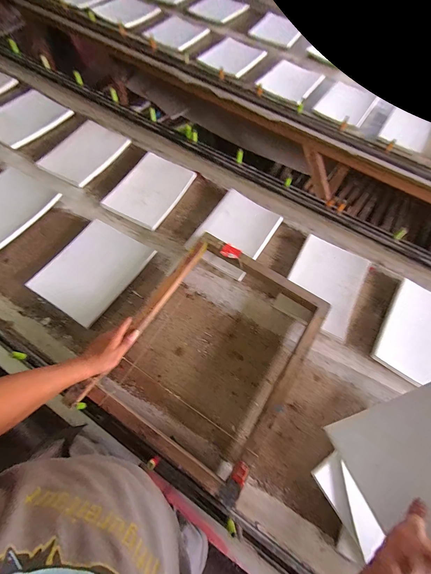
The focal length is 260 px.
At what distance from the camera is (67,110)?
0.939 metres

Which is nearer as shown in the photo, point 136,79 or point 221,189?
point 221,189

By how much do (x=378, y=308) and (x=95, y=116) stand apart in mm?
1170

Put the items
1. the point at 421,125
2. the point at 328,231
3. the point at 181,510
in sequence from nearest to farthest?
1. the point at 181,510
2. the point at 328,231
3. the point at 421,125

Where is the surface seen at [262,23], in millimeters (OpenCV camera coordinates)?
(227, -1266, 1249)

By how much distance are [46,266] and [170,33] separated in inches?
45.96

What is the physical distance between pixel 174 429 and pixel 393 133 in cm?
128.3

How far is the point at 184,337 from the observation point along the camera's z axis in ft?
2.206

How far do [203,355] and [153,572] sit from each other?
0.401 m

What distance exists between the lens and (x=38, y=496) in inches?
11.44

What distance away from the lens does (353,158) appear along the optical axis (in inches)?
41.05

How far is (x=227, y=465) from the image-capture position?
55.1 cm

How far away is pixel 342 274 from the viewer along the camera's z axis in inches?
29.32

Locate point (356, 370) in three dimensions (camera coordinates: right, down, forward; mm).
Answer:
(353, 210, 653)

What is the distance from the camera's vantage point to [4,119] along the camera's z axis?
93.1 centimetres

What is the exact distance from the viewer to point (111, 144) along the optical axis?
91.5 cm

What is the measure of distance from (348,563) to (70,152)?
4.229 ft

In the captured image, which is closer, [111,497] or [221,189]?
[111,497]

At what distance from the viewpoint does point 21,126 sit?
93.3 centimetres

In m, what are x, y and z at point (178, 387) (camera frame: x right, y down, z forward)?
(-0.089, 0.244, 0.627)

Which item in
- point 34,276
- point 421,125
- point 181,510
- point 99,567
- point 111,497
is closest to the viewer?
point 99,567

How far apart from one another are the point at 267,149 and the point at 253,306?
1.087 m

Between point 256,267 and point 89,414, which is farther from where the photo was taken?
point 256,267
